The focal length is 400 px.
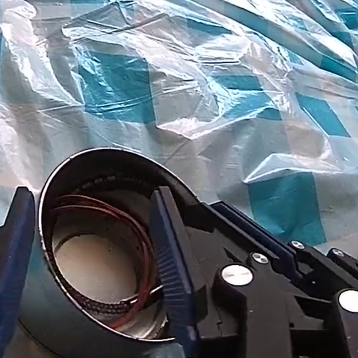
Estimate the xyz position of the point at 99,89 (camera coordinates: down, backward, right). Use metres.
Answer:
(-0.061, -0.267, -0.055)

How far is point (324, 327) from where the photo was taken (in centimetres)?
8.3

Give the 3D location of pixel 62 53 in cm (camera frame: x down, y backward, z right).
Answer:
(-8.7, -26.1, -8.0)

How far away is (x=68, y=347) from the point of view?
16.2cm

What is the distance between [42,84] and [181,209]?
0.12m

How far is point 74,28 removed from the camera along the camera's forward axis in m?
0.28

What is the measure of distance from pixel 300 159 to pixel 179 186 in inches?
5.41

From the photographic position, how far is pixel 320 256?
0.18 metres

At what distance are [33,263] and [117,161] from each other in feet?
0.24

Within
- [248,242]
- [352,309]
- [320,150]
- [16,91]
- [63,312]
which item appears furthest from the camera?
[320,150]

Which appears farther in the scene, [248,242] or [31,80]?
[31,80]

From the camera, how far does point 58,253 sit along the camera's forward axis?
0.20 meters

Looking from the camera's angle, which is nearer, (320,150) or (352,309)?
(352,309)

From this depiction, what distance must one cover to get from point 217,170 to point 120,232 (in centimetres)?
9.1

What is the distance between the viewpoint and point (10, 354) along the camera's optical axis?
0.510ft

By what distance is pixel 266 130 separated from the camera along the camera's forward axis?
31.2 cm

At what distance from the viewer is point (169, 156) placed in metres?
0.27

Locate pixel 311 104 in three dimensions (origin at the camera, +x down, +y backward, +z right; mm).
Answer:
(-70, -393, 138)

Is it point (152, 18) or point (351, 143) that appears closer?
point (152, 18)

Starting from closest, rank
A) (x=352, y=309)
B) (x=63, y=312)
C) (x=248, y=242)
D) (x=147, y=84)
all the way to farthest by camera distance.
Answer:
(x=352, y=309)
(x=63, y=312)
(x=248, y=242)
(x=147, y=84)

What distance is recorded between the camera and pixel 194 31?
14.09 inches

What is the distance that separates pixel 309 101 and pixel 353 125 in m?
0.07

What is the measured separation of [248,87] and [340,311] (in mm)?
282
